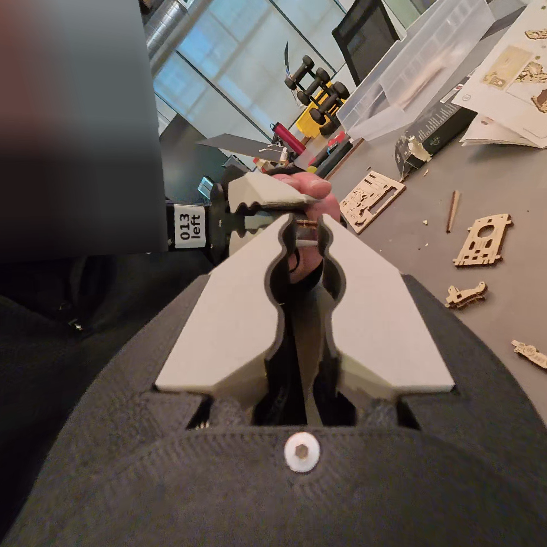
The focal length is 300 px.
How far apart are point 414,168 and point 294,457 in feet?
1.411

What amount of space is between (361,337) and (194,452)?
42mm

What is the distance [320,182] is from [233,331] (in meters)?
0.156

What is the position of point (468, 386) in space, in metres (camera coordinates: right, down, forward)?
(0.042, 0.024, 0.062)

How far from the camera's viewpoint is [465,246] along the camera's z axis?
22.3 cm

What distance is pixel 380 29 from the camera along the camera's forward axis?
1.333 m

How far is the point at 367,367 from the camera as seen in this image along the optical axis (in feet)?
0.221

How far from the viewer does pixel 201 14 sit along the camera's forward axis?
163.14 inches

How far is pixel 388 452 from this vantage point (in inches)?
2.00

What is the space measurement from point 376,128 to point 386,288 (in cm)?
63.3

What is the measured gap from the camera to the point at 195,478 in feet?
0.168

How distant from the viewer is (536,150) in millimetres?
222

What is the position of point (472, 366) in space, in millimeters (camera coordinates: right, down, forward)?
(45, 21, 65)

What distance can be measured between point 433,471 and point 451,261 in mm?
225

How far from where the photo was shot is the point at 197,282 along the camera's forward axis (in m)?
0.094

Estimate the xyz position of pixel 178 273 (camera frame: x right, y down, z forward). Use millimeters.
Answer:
(-96, -3, 323)

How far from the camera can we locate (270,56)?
14.468 feet

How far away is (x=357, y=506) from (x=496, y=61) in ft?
1.137
